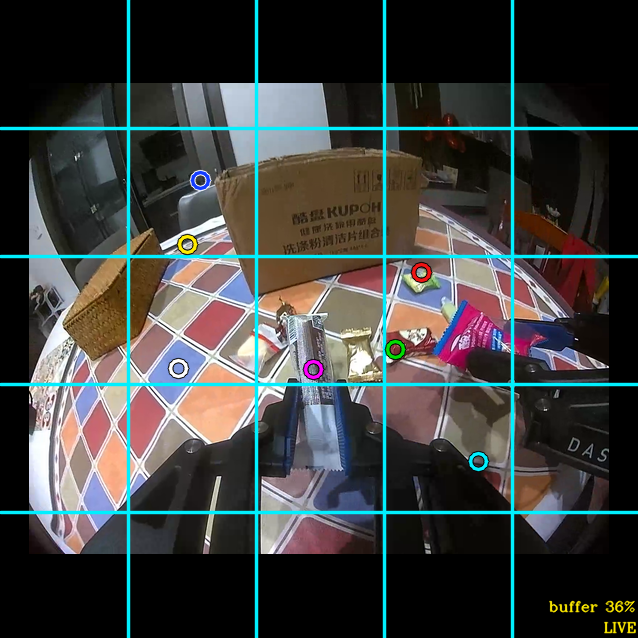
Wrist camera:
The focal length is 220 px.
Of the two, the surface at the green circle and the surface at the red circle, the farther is the surface at the red circle.
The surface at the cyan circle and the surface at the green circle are 12 centimeters apart.
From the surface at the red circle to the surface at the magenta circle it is 23 centimeters.
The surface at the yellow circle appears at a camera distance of 47 centimeters.
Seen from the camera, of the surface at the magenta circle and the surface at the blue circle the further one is the surface at the blue circle.
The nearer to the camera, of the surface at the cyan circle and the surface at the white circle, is the surface at the cyan circle.
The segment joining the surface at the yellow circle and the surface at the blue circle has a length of 117 centimeters.
